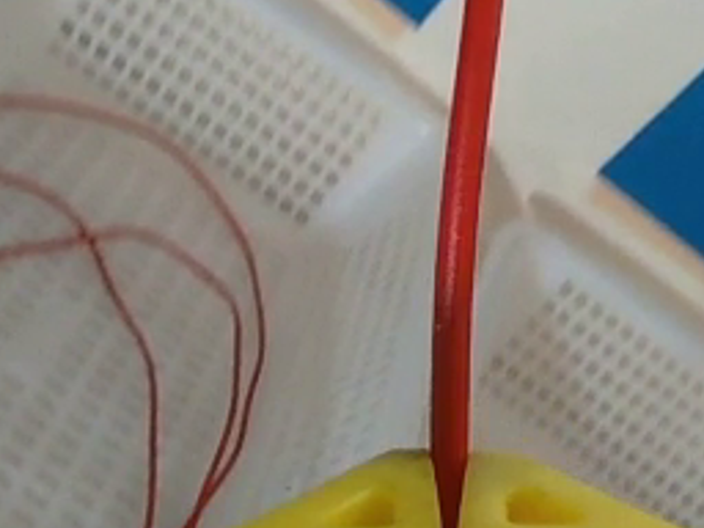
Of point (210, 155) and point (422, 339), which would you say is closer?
point (422, 339)

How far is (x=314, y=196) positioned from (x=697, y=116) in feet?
0.67

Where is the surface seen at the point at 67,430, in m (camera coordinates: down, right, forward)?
(0.065, -0.113, 0.456)

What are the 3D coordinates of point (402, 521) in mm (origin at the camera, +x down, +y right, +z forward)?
(19, 4, 83)

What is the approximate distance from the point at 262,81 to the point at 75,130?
9.6 centimetres

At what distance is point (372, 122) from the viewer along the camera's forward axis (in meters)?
0.56

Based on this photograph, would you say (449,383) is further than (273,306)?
No

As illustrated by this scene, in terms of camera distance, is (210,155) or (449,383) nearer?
(449,383)

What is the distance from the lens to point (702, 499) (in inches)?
23.96

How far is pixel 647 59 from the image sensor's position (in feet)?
1.75

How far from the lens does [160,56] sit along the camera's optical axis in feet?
1.83

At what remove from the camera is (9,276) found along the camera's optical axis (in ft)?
1.58

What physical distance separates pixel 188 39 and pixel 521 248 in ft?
0.65

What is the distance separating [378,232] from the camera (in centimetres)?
55.7

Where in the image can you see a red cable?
[471, 86]

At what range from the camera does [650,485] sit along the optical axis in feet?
2.00

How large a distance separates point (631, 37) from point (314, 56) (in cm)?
16.1

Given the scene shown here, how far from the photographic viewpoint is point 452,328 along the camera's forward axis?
87 mm
